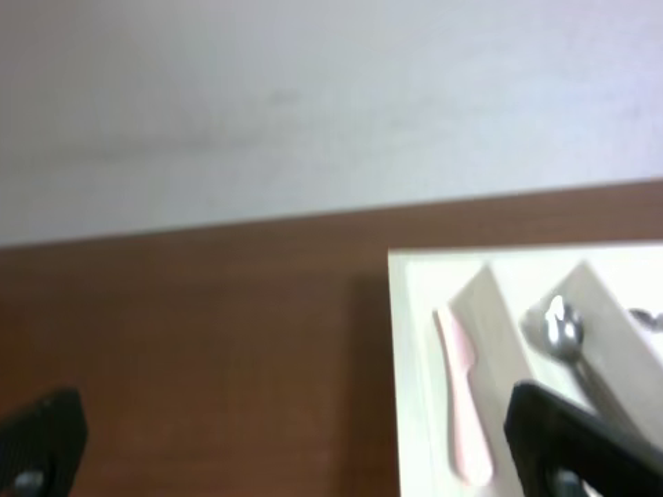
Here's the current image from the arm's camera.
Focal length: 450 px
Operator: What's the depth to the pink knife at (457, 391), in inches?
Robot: 13.9in
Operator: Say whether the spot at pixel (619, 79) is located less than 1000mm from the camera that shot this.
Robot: yes
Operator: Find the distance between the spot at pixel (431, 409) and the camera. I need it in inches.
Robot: 13.5in
